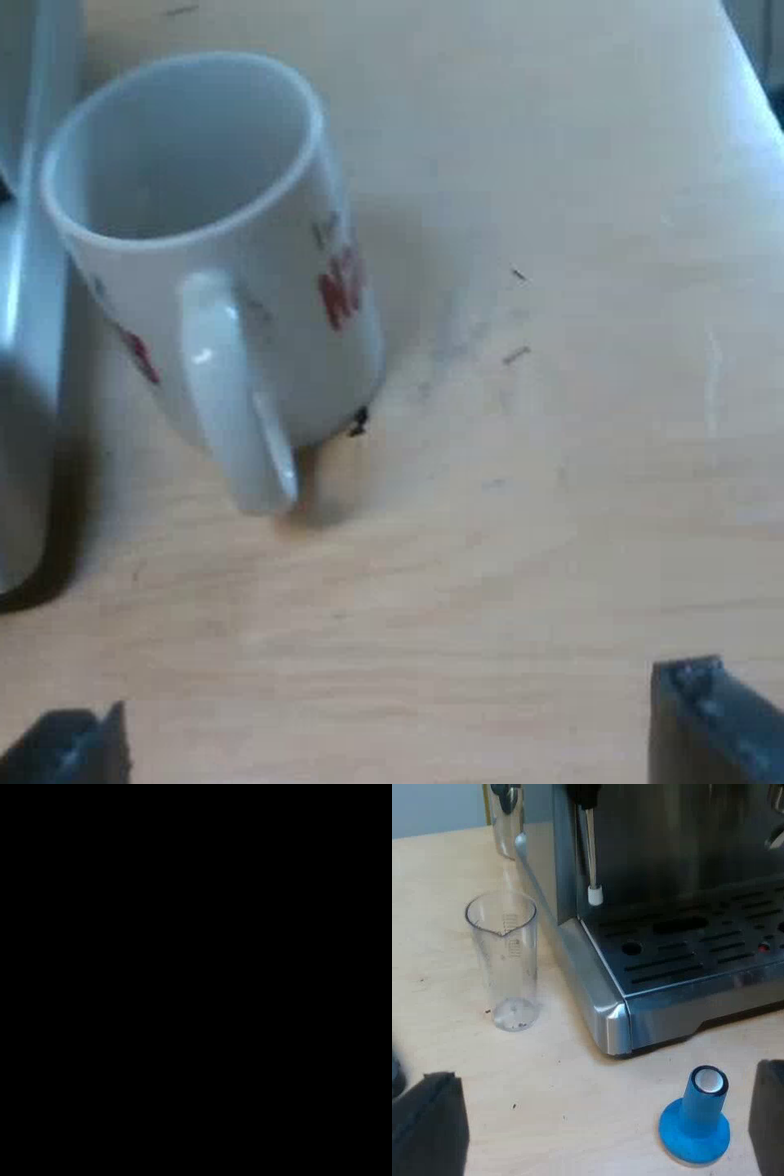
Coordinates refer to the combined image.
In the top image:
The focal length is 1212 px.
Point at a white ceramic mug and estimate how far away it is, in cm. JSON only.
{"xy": [214, 239], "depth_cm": 31.8}
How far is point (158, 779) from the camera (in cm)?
33.6
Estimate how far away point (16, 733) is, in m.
0.354
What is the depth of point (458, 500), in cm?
36.9
